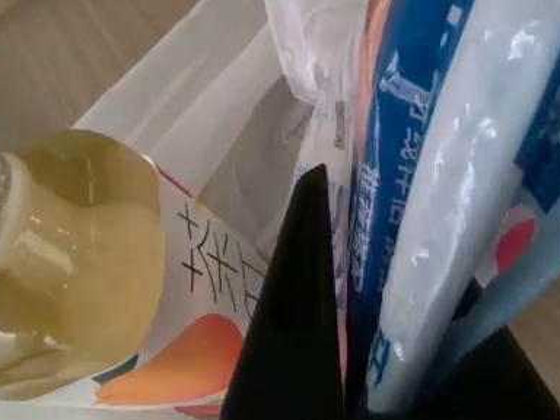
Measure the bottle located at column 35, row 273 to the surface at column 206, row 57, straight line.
232 mm
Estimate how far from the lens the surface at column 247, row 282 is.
151 mm
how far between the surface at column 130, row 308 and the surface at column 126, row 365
17 mm
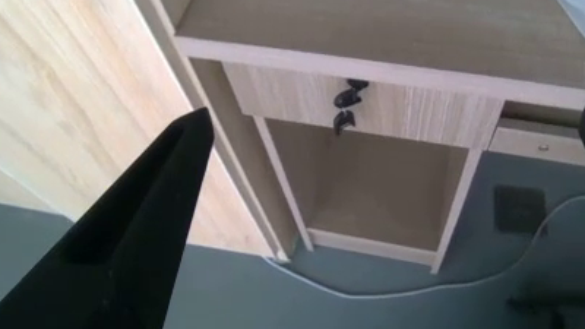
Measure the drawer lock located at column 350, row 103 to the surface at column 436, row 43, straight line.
98 mm
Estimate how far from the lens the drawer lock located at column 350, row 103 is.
447 mm
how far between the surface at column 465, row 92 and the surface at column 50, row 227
1059 mm
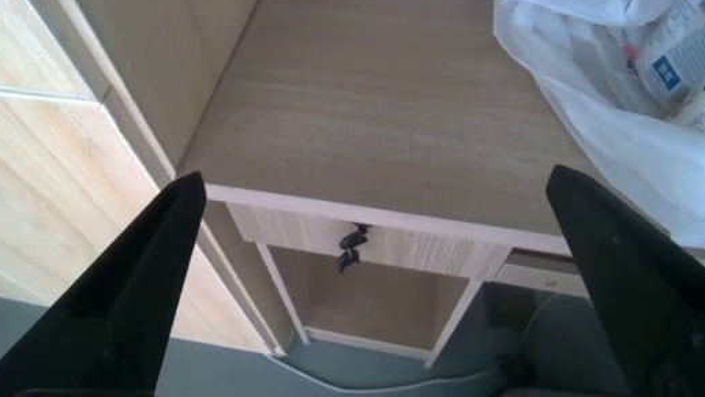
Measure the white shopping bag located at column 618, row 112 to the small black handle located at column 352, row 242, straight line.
234 mm
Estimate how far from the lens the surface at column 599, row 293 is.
107 mm
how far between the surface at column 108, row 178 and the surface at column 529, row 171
367 mm
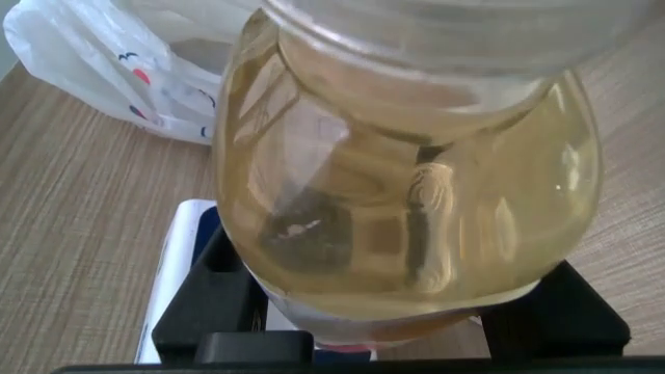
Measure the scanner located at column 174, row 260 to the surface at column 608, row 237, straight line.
341 mm
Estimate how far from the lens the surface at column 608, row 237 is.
292 mm
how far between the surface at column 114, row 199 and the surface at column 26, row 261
52 mm
